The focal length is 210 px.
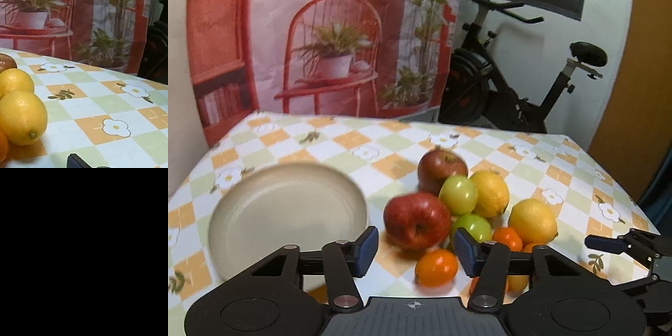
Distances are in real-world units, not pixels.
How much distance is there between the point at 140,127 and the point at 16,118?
0.588 ft

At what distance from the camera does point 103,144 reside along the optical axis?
244mm

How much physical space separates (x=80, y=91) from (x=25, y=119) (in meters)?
0.181

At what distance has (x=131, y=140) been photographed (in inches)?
10.19

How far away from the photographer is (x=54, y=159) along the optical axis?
20.6 cm

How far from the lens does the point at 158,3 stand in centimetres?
133.3

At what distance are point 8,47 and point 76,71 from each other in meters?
0.645

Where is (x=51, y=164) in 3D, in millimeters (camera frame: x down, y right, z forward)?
(81, -31, 201)

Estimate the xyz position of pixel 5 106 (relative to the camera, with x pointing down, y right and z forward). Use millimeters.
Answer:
(23, -80, 202)

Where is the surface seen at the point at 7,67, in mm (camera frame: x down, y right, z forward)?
(-27, -116, 304)

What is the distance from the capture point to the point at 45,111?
219 millimetres

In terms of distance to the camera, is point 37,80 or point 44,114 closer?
point 44,114

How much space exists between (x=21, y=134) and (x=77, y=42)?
0.993 metres

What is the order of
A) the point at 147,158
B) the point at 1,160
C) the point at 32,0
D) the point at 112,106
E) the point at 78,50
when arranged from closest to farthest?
the point at 1,160 → the point at 147,158 → the point at 112,106 → the point at 32,0 → the point at 78,50

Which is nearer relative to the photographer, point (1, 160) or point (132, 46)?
point (1, 160)

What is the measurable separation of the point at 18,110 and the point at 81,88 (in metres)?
0.194

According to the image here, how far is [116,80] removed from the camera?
17.53 inches

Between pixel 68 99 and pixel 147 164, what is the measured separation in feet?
0.544

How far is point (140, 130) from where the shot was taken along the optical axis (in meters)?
0.283

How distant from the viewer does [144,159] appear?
228 millimetres

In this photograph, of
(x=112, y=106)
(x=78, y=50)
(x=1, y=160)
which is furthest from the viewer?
(x=78, y=50)

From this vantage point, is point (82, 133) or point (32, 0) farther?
point (32, 0)

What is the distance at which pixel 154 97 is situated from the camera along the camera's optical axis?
0.395 metres
